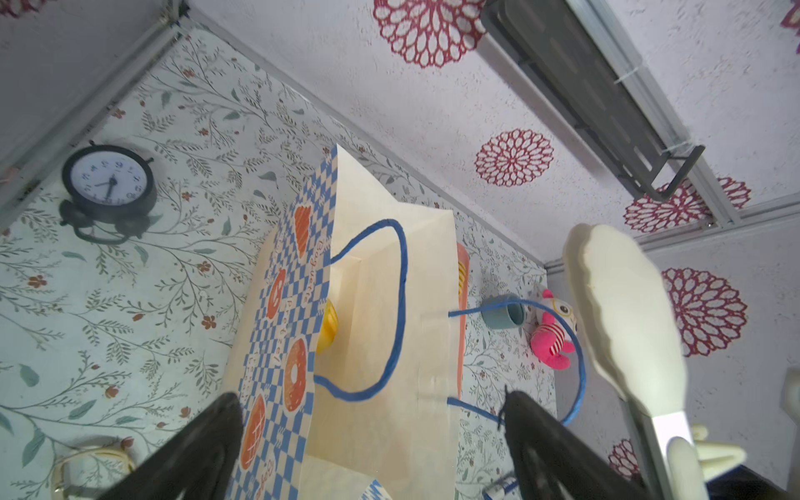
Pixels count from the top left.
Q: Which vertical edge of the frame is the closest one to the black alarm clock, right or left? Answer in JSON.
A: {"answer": "left"}
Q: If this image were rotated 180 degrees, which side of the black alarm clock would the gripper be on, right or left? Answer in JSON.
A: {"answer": "left"}
